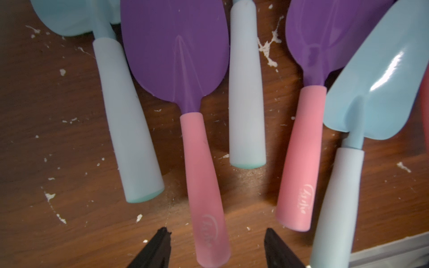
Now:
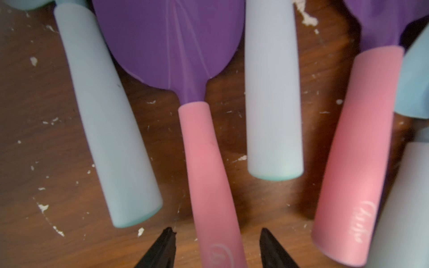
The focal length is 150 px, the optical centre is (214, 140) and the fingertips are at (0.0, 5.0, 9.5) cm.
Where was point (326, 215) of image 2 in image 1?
[283, 196]
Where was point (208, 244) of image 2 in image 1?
[199, 215]
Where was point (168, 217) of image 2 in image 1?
[164, 204]
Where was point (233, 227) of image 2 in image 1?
[218, 203]
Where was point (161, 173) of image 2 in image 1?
[162, 165]
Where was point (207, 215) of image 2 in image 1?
[199, 193]
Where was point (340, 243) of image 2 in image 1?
[292, 215]
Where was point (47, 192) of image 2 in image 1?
[56, 182]
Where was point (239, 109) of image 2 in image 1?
[224, 119]
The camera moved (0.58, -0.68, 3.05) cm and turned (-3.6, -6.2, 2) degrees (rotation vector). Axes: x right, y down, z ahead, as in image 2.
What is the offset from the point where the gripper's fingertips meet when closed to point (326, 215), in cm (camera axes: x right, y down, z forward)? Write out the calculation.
Same point in image 1: (283, 196)
Lens distortion: small
With the camera's turn undone = (283, 196) rotated by (3.6, 6.2, -2) degrees = (304, 186)
Disparity in y = 186 - 215 = -29 px
Pixels from centre = 186 - 140 = 46 px
Depth = (focal length * move down - pixels from centre * move ahead) / disparity = (150 * (-0.68) - 46 * 3.05) / (-29) = (-102 - 140.3) / (-29) = -242.3 / (-29) = 8.4 cm
Right of the camera: about 6.2 cm
Down from the camera: about 3.9 cm
From the fingertips = (right, down, depth) - fingertips = (6.2, 3.9, 8.4) - (0.0, 5.0, 9.5) = (6.2, -1.1, -1.1) cm
Between the fingers? no
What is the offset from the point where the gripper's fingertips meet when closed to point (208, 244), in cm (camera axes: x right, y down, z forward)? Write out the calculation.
Same point in image 1: (199, 215)
Lens distortion: small
With the camera's turn undone = (199, 215) rotated by (3.6, 6.2, -2) degrees = (218, 203)
Disparity in y = 203 - 244 = -41 px
Pixels from centre = 203 - 140 = 63 px
Depth = (focal length * move down - pixels from centre * move ahead) / disparity = (150 * (-0.68) - 63 * 3.05) / (-41) = (-102 - 192.15) / (-41) = -294.15 / (-41) = 7.2 cm
Right of the camera: about -0.3 cm
Down from the camera: about 4.6 cm
From the fingertips = (right, down, depth) - fingertips = (-0.3, 4.6, 7.2) - (0.0, 5.0, 9.5) = (-0.3, -0.4, -2.3) cm
Between the fingers? maybe
